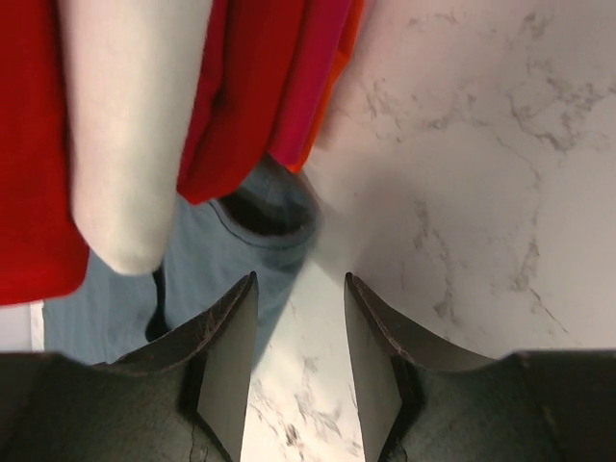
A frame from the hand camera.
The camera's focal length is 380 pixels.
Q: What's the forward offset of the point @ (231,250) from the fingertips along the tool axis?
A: 27 mm
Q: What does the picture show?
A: Two black gripper fingers reach toward a blue-grey cloth on a pale, faintly patterned surface, with red and white soft-looking items above it.
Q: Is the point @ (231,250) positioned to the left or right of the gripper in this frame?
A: left
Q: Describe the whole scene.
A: A blue-grey cloth with a folded edge lies on a pale surface with faint speckled markings. Red and white soft-looking items cover the upper left, partly hiding the cloth. Two black gripper fingers come in from the bottom, spread apart near the cloth.
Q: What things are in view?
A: Blue-grey cloth, red and white fabric-like items, a pale patterned surface, black gripper fingers.
